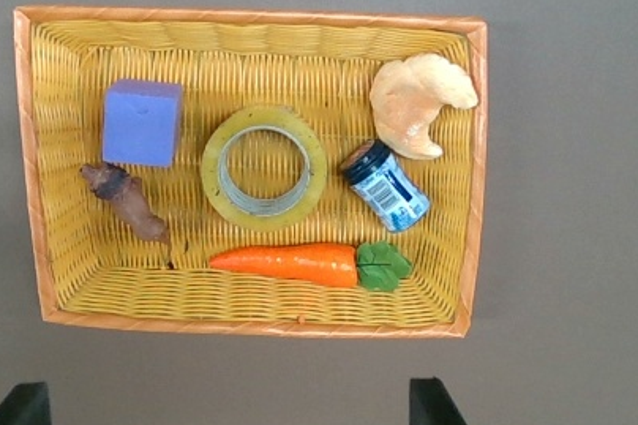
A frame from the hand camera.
From the jaws, how far left or right is the small can at (371, 171)? Roughly is fine.
Answer: Right: 4 inches.
How far apart are the fingertips and the yellow basket at (308, 62)? Roughly is fine.
Answer: 17 inches.
left/right distance from the fingertips to the carrot at (319, 263)
Roughly is fine.
Answer: Right: 2 inches.
Is the carrot at (319, 263) beyond where the jaws end up after a 37 inches advance along their pointing direction? Answer yes or no.
Answer: No.
How far forward is the purple cube at (139, 108), measured from the fingertips along where the gripper points? Roughly is fine.
Answer: 14 inches.
